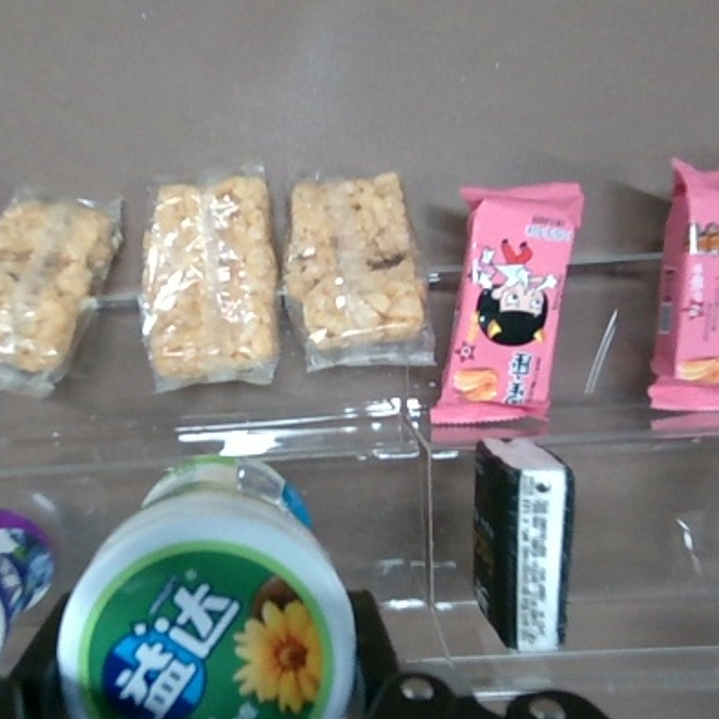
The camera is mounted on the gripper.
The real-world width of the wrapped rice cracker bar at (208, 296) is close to 7.1 centimetres.
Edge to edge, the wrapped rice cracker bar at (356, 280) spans 6.9 centimetres.
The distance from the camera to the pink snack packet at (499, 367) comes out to 33.6 centimetres.
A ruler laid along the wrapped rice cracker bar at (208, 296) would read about 10.9 centimetres.
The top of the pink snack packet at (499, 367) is 6.6 centimetres above the table.
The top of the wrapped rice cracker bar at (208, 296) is 5.8 centimetres above the table.
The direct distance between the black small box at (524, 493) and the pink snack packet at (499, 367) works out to 8.8 centimetres.
